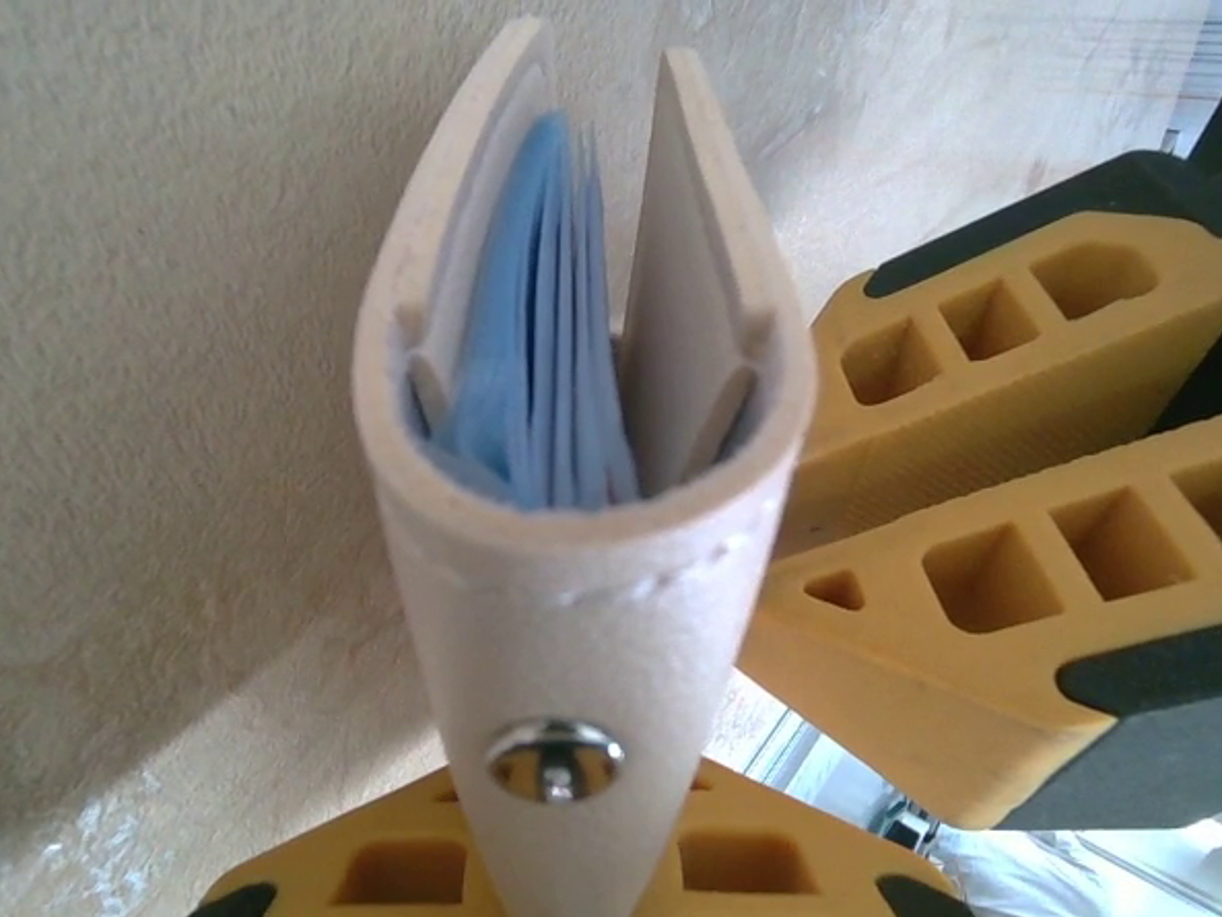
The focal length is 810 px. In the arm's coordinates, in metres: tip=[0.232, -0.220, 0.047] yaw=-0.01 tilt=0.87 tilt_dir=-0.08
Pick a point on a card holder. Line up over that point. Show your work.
Card holder: pixel (598, 619)
Going straight down, the gripper lands at: (374, 650)
Offset right in the picture ≈ -0.023 m (measured parallel to the ground, though from here the point appears right of the landing spot)
Offset up in the picture ≈ 0.050 m
Picture right, in the arm's axes = (cos(yaw), sin(yaw)) = (cos(-0.01), sin(-0.01)) = (1.000, -0.010)
Picture up, in the arm's axes = (-sin(yaw), cos(yaw)) = (0.010, 1.000)
Move = offset right × picture right + offset up × picture up = -0.023 × (1.000, -0.010) + 0.050 × (0.010, 1.000) = (-0.022, 0.050) m
Target = tip + move = (0.232, -0.220) + (-0.022, 0.050) = (0.210, -0.170) m
Length of the move = √((-0.022)² + 0.050²) = 0.055 m
Lined up before moving (within 0.02 m)? 0.055 ≥ 0.02, so no
